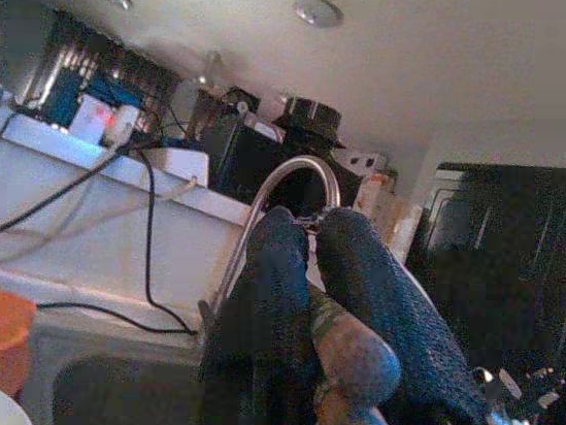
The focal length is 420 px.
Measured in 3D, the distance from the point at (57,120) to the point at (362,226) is 587 mm.
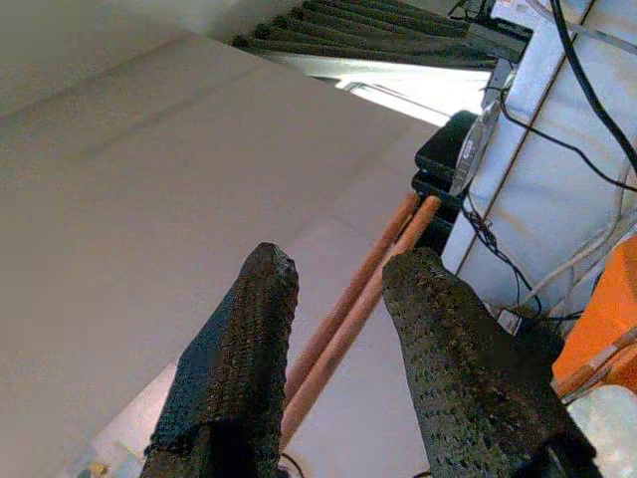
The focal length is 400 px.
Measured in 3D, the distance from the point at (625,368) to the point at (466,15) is 451 mm.
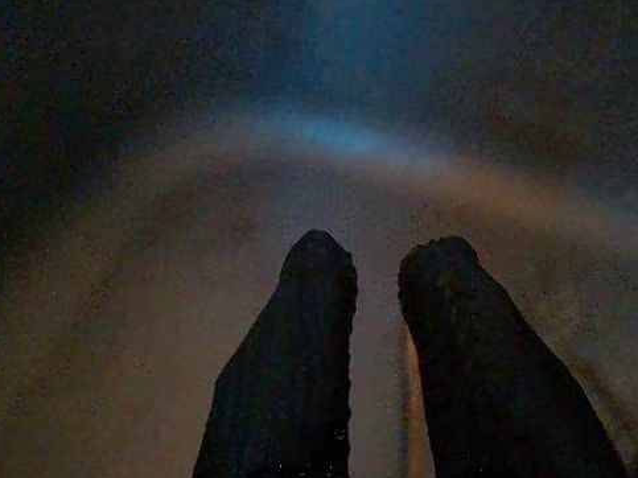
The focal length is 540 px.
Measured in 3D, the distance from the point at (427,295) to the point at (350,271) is 18 mm.
